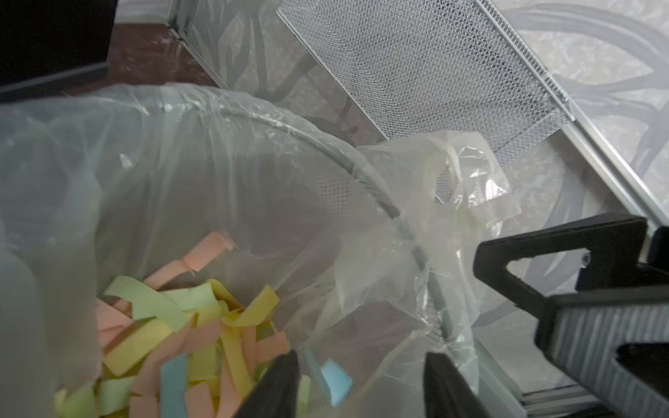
Input: For this image, determine the depth of the spot at (138,240). Answer in m. Digits only.
Output: 0.227
Input: What's the distance from my viewpoint to the spot at (502,362)? Answer in m. Digits only.
Output: 0.615
Input: whats closer to the camera the spot at (592,390) or the spot at (655,170)
Output: spot at (592,390)
Input: How much distance separates the camera from the spot at (440,375)? Answer in m. Digits only.
Output: 0.080
